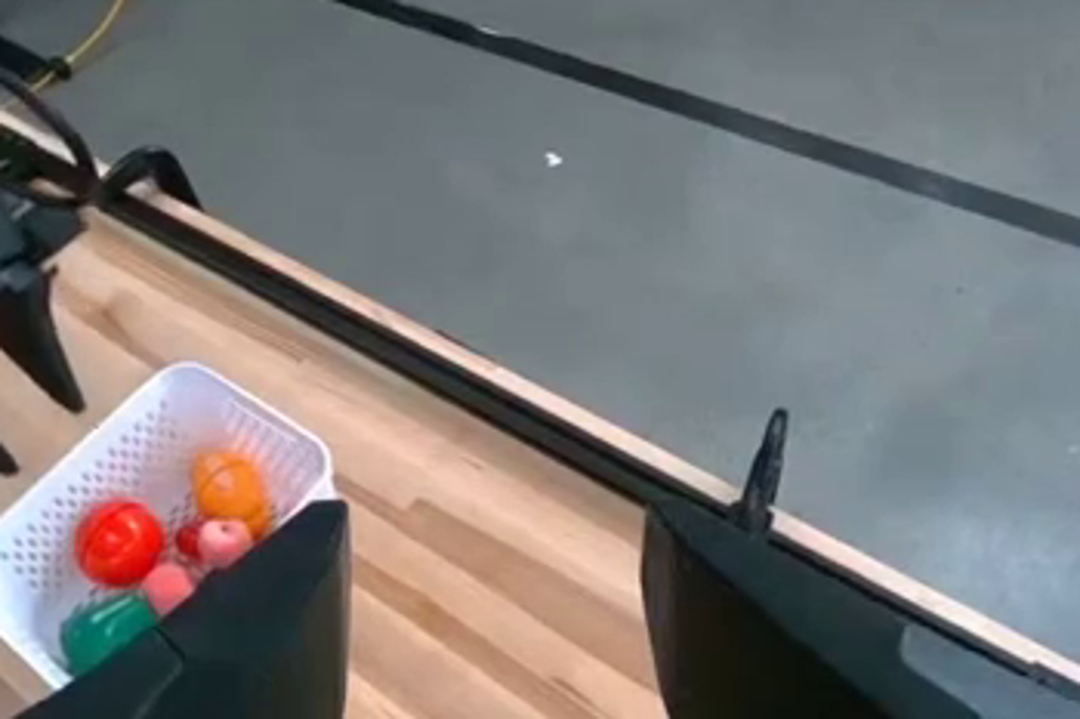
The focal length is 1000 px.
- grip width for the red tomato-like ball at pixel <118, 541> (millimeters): 53
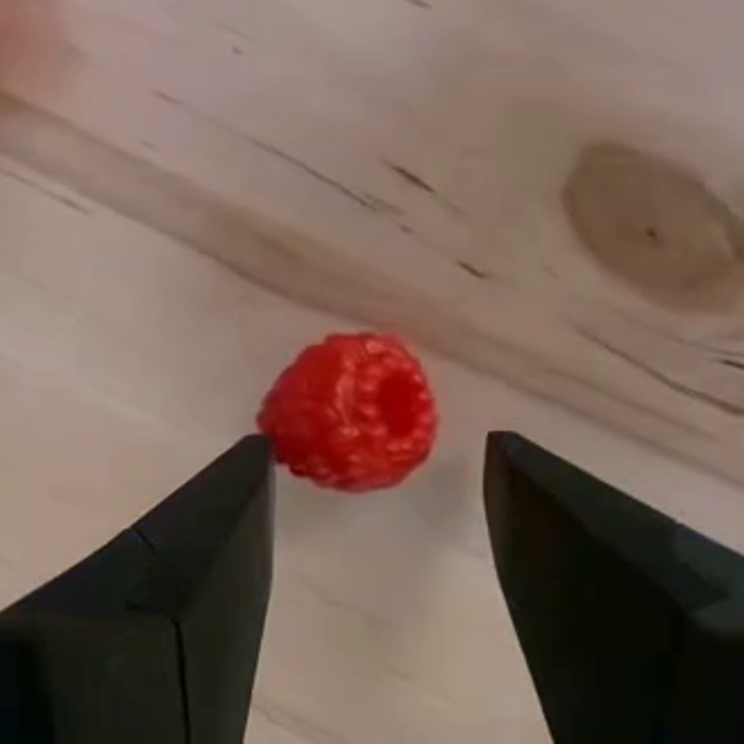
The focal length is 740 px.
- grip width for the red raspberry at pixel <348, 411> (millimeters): 24
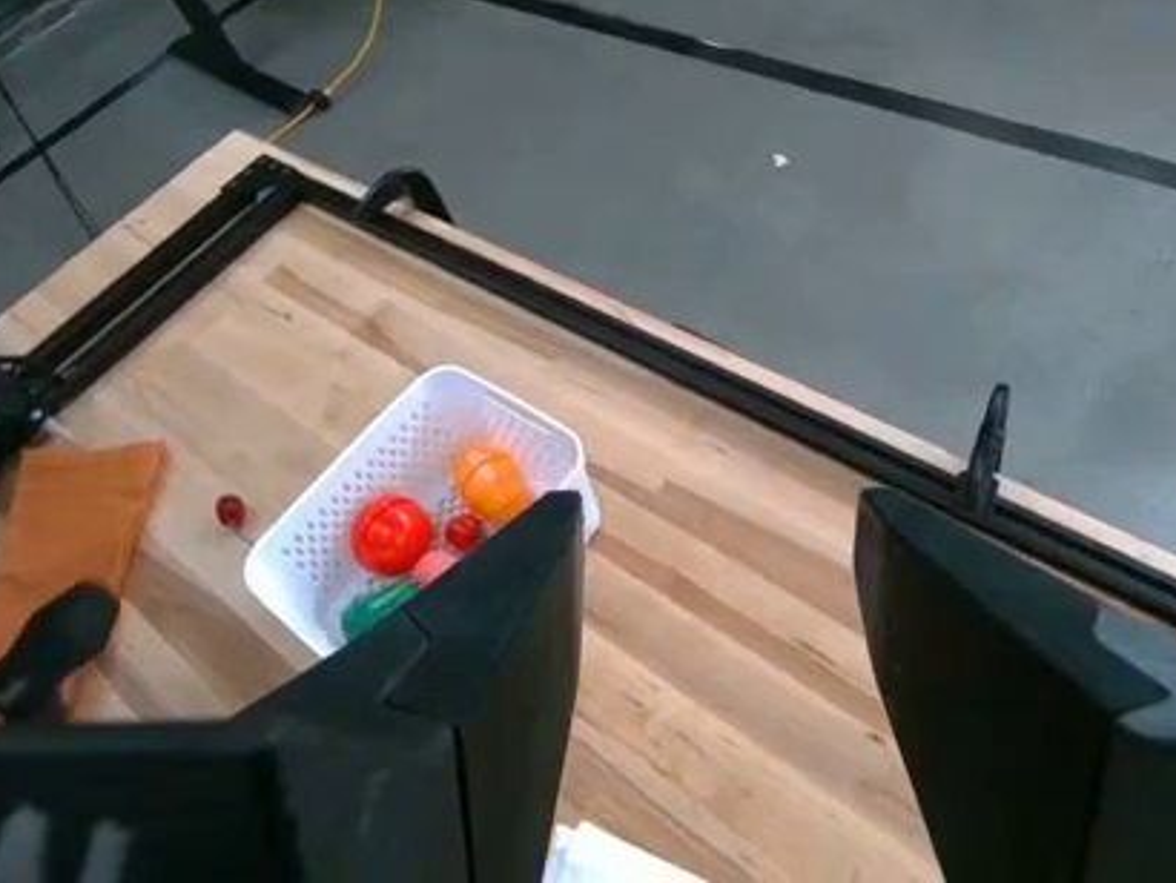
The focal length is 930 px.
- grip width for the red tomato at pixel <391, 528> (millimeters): 52
